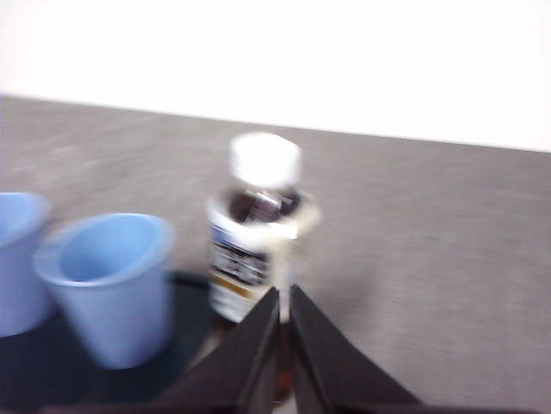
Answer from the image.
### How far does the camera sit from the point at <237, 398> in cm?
6.8

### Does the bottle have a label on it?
Yes, there is a label around the bottle.

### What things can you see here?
Two cups, a bottle, a dark tray and gripper fingers

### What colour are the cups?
The cups are light blue.

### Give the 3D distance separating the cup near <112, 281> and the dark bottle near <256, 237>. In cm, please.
11.4

